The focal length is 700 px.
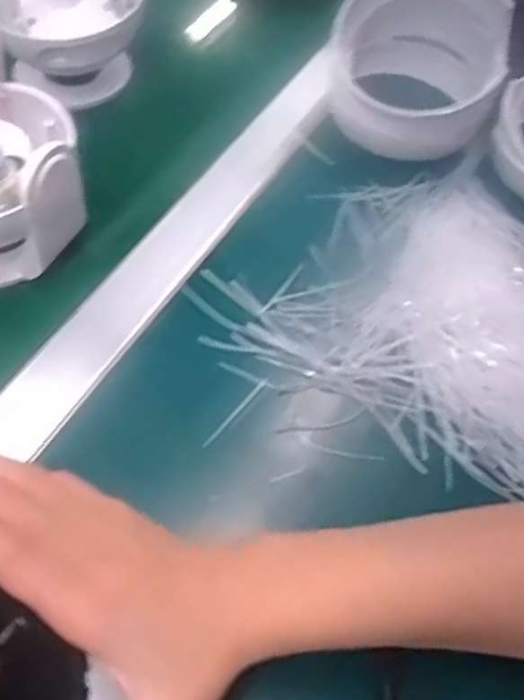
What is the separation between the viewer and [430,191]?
19.76 inches

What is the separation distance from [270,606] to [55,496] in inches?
3.80

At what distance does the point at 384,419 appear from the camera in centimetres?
40.7

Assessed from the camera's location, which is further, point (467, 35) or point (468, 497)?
point (467, 35)

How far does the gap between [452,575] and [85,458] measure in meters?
0.188

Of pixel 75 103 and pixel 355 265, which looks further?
pixel 75 103

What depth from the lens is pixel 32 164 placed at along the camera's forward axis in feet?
1.193

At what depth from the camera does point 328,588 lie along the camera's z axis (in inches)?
11.85

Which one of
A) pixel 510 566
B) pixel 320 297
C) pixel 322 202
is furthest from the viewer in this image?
pixel 322 202

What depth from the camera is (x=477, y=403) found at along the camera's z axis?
1.360 ft

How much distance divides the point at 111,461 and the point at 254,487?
0.078 m

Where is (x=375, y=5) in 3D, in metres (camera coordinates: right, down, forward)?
(0.089, -0.269, 0.533)

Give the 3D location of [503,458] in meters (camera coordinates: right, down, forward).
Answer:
(0.128, 0.056, 0.402)

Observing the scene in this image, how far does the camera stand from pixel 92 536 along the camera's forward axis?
11.20 inches

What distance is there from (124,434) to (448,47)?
15.32 inches

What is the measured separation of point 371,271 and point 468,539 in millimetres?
188

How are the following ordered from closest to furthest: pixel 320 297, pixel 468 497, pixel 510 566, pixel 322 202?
pixel 510 566 < pixel 468 497 < pixel 320 297 < pixel 322 202

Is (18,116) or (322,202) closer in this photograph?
(18,116)

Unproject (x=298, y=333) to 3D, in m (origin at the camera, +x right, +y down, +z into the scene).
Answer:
(0.021, -0.011, 0.431)

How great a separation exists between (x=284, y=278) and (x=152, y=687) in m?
0.255

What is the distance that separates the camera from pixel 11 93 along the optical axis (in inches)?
16.09

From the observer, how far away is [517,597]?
0.307 m

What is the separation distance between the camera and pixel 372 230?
1.573 feet
